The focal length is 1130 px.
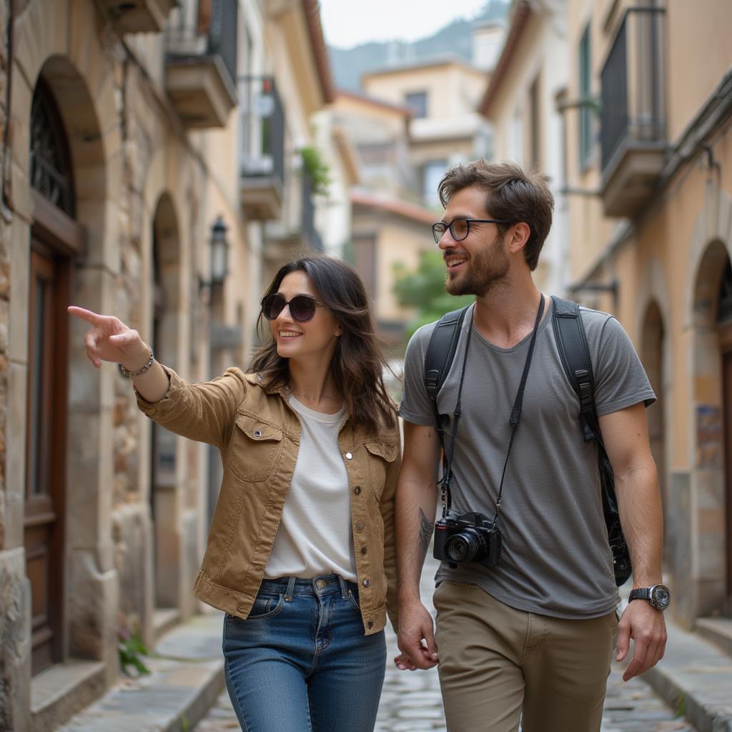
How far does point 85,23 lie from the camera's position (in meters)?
6.52

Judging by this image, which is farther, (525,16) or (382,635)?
(525,16)

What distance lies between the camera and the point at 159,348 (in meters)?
9.84

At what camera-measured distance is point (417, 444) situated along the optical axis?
3.59 m

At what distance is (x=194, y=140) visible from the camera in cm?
1039

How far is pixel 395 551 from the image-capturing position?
11.7 feet

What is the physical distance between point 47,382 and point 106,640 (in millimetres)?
1591

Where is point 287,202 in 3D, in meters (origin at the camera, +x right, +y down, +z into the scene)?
(-1.25, -2.59, 17.94)

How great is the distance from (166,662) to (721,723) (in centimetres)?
380

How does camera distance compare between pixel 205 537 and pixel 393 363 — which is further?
pixel 205 537

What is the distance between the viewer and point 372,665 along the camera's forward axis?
3.29m

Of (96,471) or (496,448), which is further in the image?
(96,471)

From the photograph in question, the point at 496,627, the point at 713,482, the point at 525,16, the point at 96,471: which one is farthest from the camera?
the point at 525,16

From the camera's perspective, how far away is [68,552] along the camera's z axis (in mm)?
6816

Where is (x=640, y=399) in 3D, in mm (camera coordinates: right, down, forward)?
(796, 97, 3289)

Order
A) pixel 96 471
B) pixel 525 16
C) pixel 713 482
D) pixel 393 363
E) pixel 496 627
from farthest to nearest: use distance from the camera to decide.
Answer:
pixel 525 16, pixel 713 482, pixel 96 471, pixel 393 363, pixel 496 627

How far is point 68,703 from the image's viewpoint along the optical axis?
19.5 feet

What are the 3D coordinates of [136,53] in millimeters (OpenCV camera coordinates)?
(-1601, -2178, 7887)

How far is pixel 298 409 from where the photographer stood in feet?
11.2

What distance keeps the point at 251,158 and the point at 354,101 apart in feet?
101

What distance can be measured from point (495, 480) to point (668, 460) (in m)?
8.12

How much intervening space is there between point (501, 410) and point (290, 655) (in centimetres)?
93

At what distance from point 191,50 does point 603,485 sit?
22.7ft
